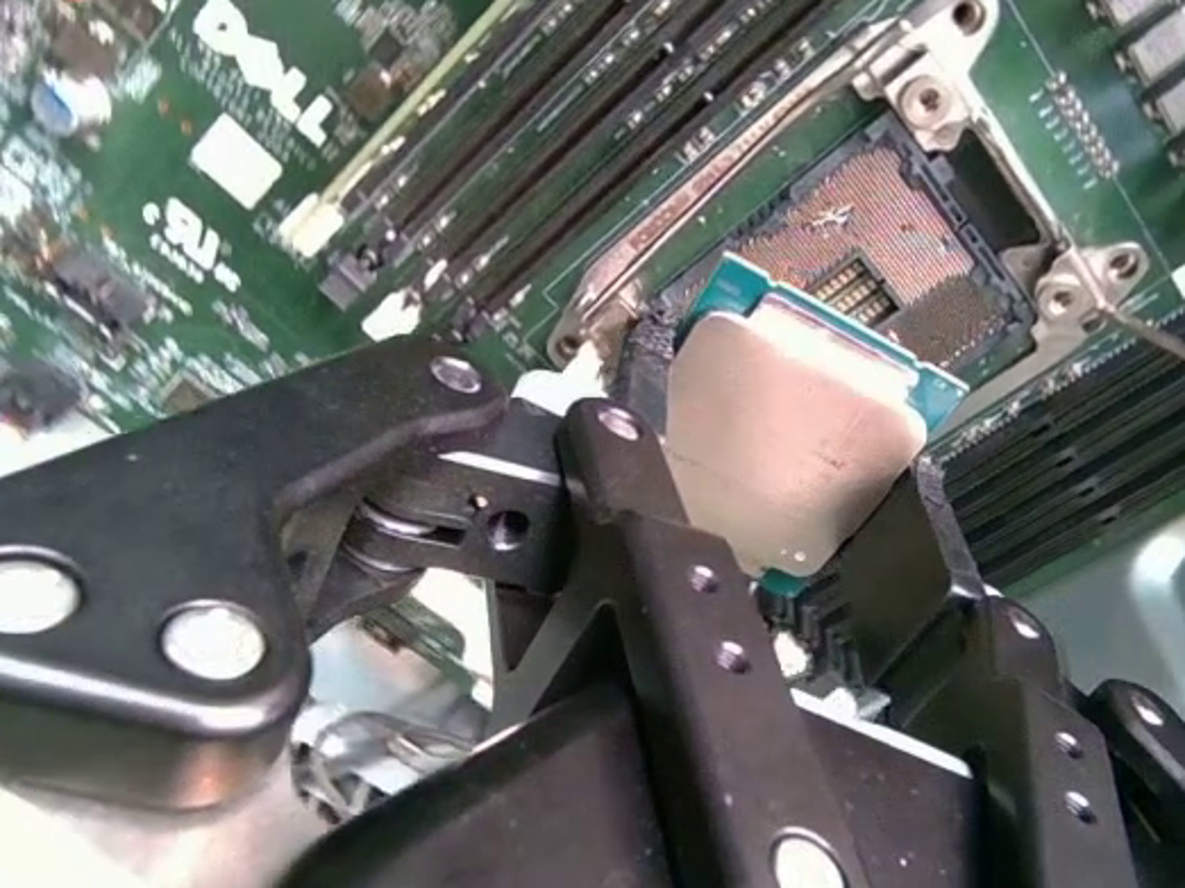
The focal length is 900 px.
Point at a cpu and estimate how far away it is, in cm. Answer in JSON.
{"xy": [791, 416], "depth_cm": 14.3}
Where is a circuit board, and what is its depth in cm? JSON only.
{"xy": [164, 101], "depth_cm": 15.9}
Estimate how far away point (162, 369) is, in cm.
19.1
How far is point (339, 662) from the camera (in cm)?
26.2
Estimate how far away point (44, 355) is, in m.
0.190
